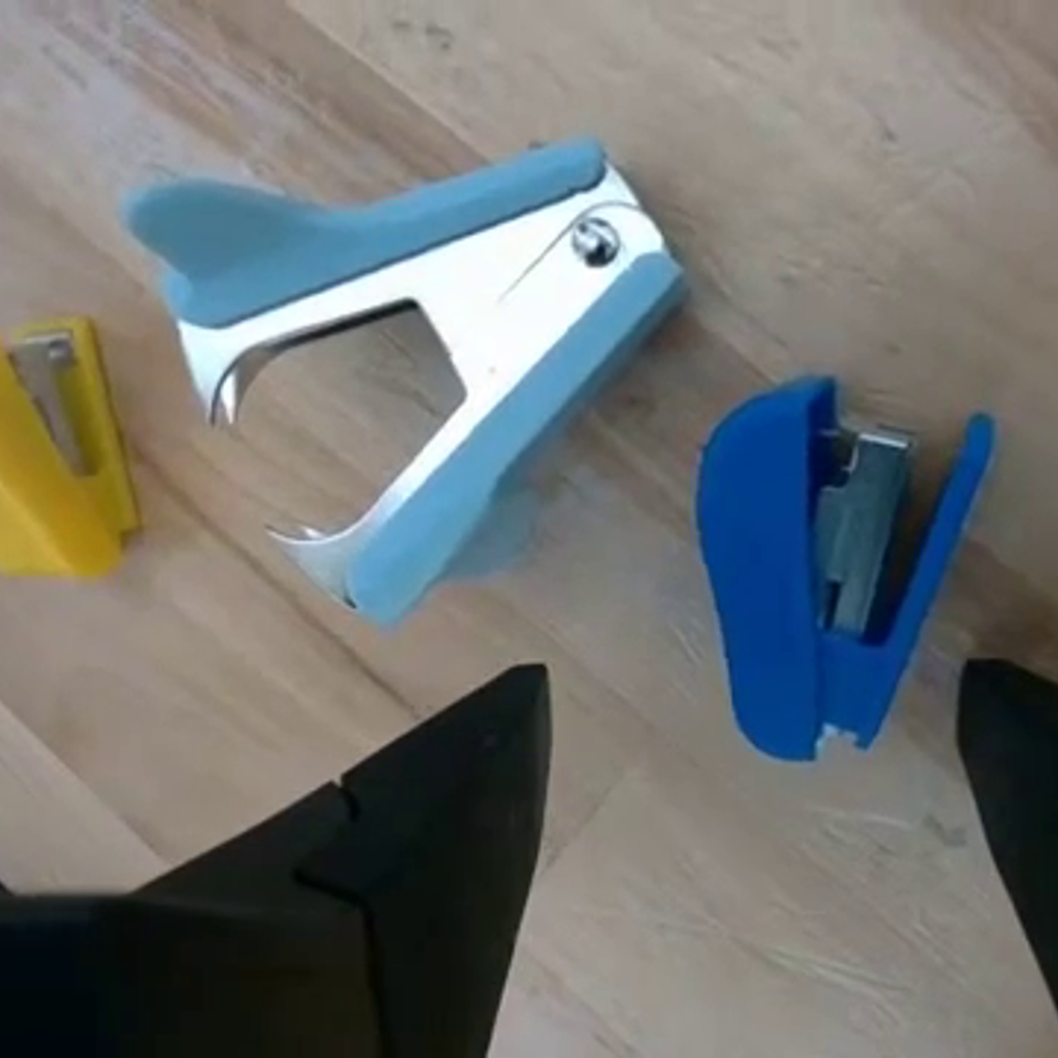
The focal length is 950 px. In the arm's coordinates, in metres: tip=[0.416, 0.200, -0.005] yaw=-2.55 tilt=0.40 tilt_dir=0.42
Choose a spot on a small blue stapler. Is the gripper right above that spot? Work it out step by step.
Small blue stapler: at (800, 480)
Going straight down, the gripper lands at: (756, 698)
Error right in the picture ≈ 0.006 m
Error up in the picture ≈ 0.029 m
Picture right, in the arm's axes = (cos(yaw), sin(yaw)) = (cos(-2.55), sin(-2.55)) = (-0.830, -0.558)
Picture up, in the arm's axes = (-sin(yaw), cos(yaw)) = (0.558, -0.830)
Move = error right × picture right + error up × picture up = 0.006 × (-0.830, -0.558) + 0.029 × (0.558, -0.830) = (0.011, -0.027) m
New position = tip + move = (0.416, 0.200) + (0.011, -0.027) = (0.427, 0.173) m
Distance to move = √(0.011² + (-0.027)²) = 0.029 m
Lined up (within 0.02 m)? 0.029 ≥ 0.02, so no
